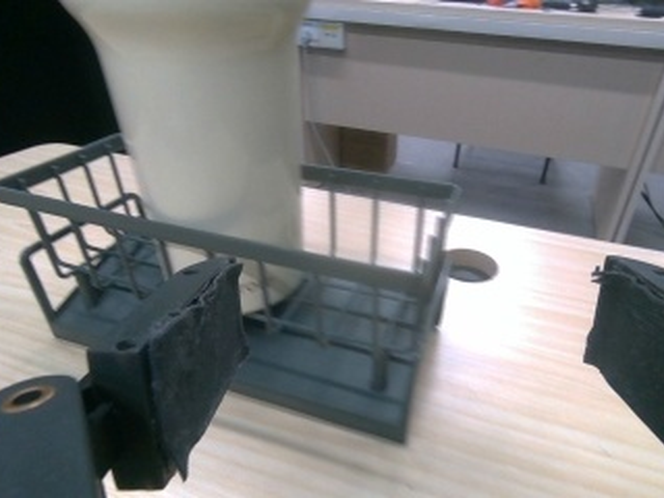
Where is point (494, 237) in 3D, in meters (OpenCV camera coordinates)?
(0.148, -0.010, 0.399)

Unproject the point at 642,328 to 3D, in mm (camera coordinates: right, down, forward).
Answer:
(57, 15, 77)

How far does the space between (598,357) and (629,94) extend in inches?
58.25

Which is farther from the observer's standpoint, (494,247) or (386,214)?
(386,214)

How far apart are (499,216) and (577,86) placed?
1.896ft

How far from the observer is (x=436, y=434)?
0.766ft

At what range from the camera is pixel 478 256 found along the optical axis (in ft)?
1.243

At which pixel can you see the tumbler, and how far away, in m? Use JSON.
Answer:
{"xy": [206, 135], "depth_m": 0.192}

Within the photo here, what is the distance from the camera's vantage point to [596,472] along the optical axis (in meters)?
0.212

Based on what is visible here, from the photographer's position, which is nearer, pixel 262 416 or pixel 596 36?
pixel 262 416

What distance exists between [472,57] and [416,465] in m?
1.399

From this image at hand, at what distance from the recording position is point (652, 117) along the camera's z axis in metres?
1.228

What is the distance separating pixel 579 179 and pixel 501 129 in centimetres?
80.9

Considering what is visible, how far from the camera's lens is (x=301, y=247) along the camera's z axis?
0.829 ft

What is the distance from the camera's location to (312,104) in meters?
1.689

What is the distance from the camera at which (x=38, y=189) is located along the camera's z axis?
0.490 meters

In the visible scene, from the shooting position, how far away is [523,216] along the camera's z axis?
1.721 meters

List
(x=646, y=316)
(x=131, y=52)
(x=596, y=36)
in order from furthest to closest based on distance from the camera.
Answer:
(x=596, y=36) → (x=131, y=52) → (x=646, y=316)
